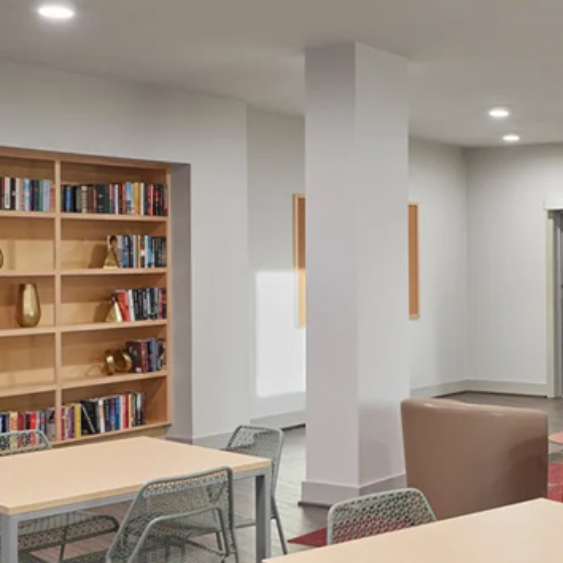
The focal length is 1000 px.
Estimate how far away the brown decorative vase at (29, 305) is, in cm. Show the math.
Edge pixels: (31, 283), (28, 327)
Real span ≈ 32.4 cm
Span in the image = sqrt((31 - 28)^2 + (327 - 283)^2) = 44 px
Depth = focal length * real span / span in the image = 1000 * 32.4 / 44 = 736.4 cm
